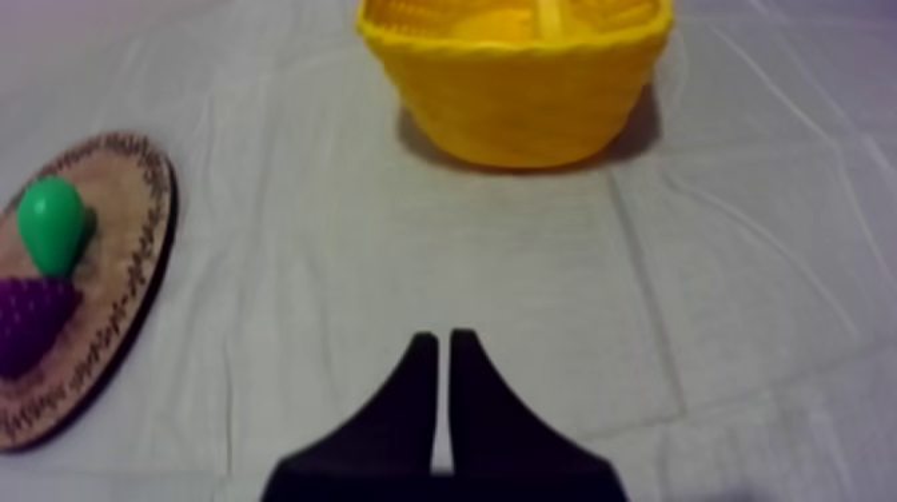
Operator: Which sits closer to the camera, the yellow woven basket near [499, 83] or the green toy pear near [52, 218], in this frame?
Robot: the yellow woven basket
